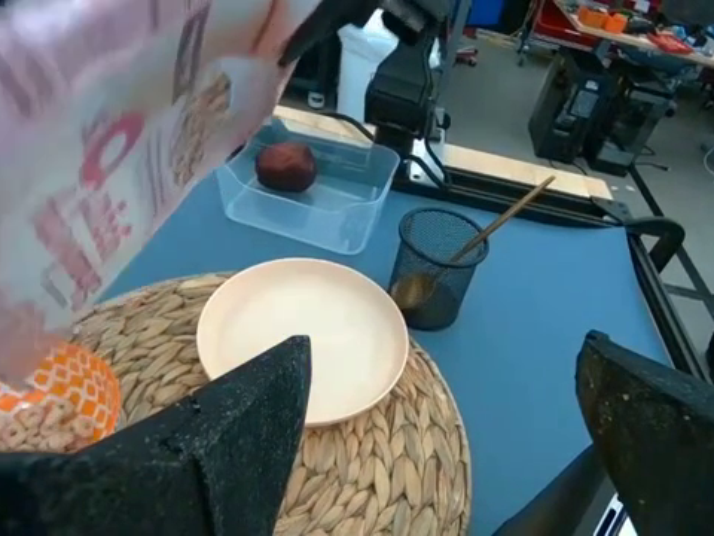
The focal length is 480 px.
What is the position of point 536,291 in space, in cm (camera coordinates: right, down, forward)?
(21.7, 2.8, 56.3)

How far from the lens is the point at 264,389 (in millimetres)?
80

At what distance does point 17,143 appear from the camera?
167 mm

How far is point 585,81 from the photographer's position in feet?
8.200

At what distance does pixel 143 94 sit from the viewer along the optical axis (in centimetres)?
20.6

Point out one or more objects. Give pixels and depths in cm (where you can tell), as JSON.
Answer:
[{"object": "dark mesh cup", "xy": [436, 268]}, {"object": "wooden spoon", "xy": [510, 210]}, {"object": "cream plate", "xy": [325, 316], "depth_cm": 46.8}]

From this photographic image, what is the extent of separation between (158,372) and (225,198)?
0.760ft

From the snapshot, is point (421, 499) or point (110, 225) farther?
point (421, 499)

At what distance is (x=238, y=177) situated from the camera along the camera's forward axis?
592mm

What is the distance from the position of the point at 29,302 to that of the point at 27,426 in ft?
0.551

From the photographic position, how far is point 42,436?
319mm

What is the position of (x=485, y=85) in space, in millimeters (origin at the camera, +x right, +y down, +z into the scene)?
(949, -1337, 3462)

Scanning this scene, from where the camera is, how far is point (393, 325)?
450 millimetres

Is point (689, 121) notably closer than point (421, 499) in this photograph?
No

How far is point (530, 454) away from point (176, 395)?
0.299 m

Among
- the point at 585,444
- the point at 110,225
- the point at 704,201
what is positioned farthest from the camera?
the point at 704,201

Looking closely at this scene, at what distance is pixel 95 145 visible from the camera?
0.649 ft

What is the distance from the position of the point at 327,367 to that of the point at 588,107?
8.861ft
